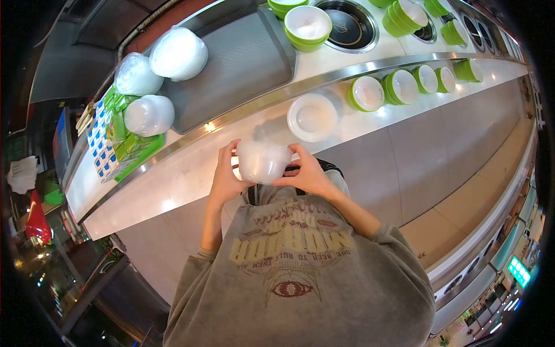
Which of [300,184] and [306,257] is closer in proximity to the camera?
[306,257]

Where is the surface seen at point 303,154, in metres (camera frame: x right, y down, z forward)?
(0.056, -0.037, 0.403)

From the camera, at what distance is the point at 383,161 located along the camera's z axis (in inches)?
59.91

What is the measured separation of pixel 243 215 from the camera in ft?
1.451

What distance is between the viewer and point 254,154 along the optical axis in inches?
16.11

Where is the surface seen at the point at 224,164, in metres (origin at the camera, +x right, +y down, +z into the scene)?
(-0.126, -0.013, 0.401)

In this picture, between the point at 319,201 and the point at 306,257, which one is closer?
the point at 306,257

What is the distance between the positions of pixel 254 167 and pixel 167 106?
29.5 centimetres

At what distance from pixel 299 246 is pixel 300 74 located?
0.408 m

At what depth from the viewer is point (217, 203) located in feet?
1.252

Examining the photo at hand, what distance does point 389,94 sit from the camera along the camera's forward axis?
44.3cm

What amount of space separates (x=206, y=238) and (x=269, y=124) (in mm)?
408

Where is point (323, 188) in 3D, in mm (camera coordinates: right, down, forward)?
(100, 41, 388)

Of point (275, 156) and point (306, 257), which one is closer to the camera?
point (306, 257)

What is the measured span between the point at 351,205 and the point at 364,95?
356 mm

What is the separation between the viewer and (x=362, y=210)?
0.375 m

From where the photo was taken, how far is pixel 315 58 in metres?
0.405

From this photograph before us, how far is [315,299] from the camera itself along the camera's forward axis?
0.186 m

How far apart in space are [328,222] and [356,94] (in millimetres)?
407

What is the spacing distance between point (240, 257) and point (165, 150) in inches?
22.86

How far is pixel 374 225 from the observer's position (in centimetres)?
37.0
